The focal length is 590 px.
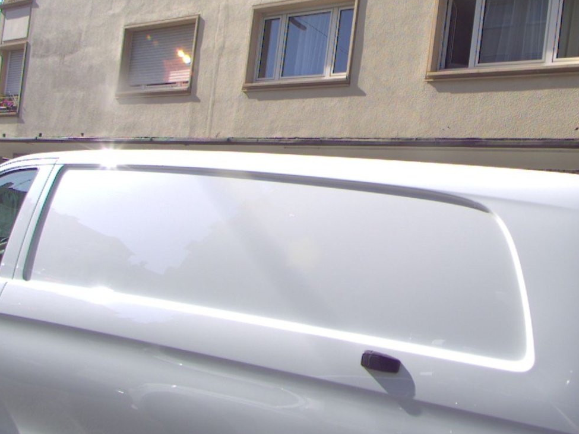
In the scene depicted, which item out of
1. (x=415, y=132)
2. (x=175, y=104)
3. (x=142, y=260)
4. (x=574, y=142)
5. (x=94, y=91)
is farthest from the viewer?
(x=94, y=91)

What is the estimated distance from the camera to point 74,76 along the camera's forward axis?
14.4 metres

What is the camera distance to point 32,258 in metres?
2.95

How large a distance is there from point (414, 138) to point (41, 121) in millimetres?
10040

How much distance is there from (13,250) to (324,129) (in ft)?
23.3

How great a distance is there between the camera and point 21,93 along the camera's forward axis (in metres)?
15.7

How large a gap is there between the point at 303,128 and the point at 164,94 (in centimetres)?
368

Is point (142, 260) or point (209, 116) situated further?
point (209, 116)

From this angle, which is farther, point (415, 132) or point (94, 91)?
point (94, 91)

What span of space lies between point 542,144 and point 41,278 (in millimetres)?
5290

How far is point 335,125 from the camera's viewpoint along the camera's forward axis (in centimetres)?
956

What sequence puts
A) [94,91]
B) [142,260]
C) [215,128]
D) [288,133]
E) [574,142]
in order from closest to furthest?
[142,260] < [574,142] < [288,133] < [215,128] < [94,91]

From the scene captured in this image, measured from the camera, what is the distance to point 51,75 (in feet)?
49.1

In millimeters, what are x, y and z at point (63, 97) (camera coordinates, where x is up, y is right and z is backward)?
(2585, -5080, -14540)

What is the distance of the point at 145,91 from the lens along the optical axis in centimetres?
1306

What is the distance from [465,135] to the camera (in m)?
8.09

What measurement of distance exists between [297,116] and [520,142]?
14.6ft

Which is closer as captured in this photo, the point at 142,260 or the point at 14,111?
the point at 142,260

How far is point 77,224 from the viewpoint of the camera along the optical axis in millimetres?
2850

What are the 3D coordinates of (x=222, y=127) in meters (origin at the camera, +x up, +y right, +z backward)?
(1.55, -1.18, -11.20)

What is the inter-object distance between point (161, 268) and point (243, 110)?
8.73 m

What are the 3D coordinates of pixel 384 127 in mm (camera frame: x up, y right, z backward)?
(1310, 1474, -8960)

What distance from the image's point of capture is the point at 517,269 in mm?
1582
